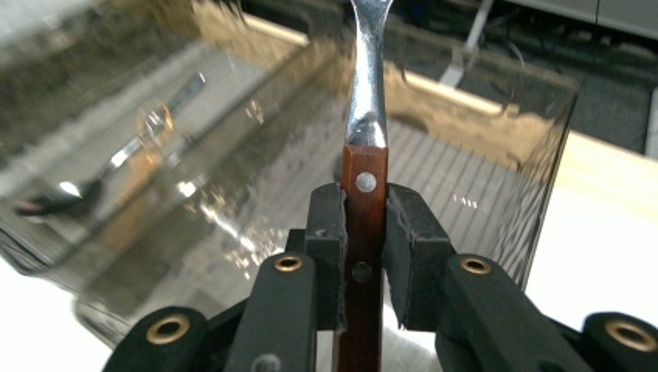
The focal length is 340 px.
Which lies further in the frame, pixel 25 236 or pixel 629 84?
pixel 629 84

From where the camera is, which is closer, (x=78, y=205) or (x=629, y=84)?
(x=78, y=205)

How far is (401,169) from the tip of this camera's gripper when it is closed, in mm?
163

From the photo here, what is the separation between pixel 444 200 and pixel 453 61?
10.2 centimetres

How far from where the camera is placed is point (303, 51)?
239 mm

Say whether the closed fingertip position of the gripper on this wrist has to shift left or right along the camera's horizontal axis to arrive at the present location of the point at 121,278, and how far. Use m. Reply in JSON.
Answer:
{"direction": "left", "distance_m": 0.099}

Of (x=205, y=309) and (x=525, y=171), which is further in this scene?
(x=525, y=171)

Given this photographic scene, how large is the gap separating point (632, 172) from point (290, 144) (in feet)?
0.913

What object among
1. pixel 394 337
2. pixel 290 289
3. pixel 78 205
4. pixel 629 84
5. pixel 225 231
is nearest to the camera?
pixel 290 289

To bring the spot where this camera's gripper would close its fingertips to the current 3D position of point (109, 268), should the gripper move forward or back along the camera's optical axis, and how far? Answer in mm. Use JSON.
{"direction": "forward", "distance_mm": 25}

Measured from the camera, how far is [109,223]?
15.5 centimetres

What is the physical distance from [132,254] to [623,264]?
0.963 feet

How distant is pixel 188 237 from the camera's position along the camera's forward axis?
193 millimetres

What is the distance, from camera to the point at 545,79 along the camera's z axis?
0.218m

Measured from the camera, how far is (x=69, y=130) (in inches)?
11.13

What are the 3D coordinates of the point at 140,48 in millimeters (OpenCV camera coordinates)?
(-178, -130, 317)

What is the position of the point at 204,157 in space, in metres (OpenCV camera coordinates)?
(-0.072, -0.017, 0.194)

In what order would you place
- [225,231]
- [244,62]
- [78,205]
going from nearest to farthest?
[225,231], [78,205], [244,62]

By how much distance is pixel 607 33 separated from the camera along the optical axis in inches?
52.17

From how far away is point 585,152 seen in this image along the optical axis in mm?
290

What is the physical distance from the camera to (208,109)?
1.009 feet

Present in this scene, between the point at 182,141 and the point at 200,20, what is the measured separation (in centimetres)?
14.7

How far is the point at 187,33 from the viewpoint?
35.7cm

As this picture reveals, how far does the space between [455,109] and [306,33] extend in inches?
5.81

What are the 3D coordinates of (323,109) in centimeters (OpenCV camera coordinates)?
(-0.4, -6.4, 28.3)

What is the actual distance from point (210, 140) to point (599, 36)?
5.682 feet

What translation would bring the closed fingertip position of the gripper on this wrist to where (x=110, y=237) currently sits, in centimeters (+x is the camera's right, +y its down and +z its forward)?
(-11.3, 1.8, 4.8)
